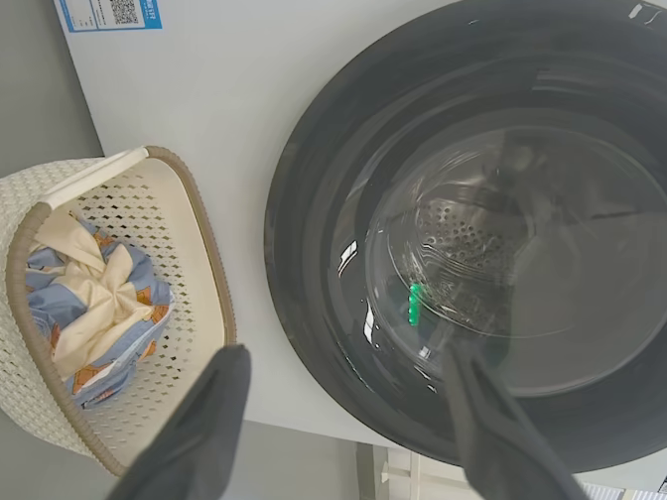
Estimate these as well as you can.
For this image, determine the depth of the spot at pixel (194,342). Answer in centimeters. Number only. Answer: 57.3
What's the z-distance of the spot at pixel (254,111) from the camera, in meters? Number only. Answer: 0.442
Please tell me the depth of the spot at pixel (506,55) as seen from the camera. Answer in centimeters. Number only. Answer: 34.2
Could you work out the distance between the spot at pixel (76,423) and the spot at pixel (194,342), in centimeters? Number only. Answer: 20.3
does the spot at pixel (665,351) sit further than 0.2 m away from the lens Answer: yes
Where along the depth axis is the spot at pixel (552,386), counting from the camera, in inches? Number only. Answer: 19.3
